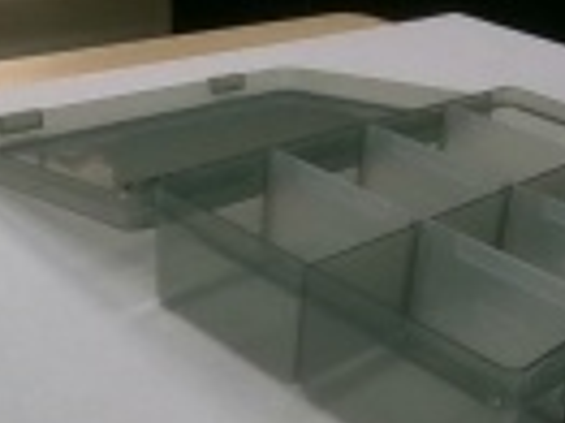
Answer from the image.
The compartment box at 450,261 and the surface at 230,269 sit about 6.1 cm from each other.
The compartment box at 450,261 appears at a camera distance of 26.0 cm.
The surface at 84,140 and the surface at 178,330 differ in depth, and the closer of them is the surface at 178,330.
